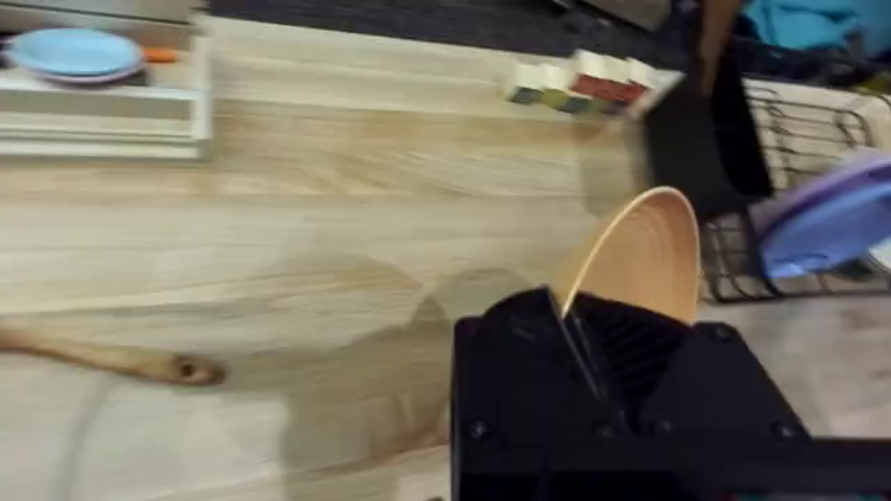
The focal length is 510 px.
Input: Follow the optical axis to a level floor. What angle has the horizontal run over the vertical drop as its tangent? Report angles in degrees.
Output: 26
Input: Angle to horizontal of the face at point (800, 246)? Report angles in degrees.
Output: 56
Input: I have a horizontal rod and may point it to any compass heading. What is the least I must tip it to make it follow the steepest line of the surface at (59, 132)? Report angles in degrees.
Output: 10
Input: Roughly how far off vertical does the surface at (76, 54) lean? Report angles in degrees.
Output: 67
